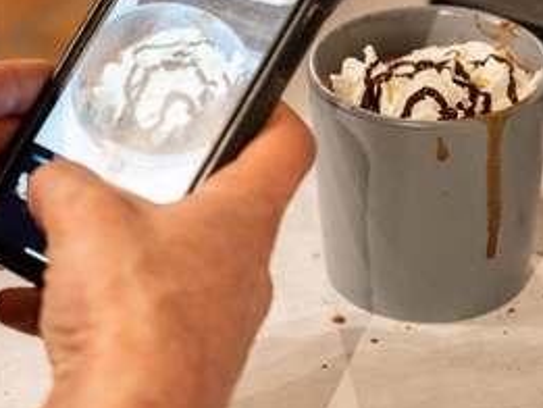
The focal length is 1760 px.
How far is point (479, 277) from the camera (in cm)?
60.1
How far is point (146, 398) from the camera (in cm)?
46.6
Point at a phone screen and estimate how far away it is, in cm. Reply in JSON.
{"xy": [171, 51], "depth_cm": 55.2}
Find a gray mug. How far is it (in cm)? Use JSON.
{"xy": [429, 177], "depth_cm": 57.3}
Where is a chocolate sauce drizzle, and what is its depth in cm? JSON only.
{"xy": [429, 92], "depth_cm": 57.8}
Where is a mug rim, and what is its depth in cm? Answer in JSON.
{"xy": [437, 13], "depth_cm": 62.4}
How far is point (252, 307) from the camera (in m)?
0.50
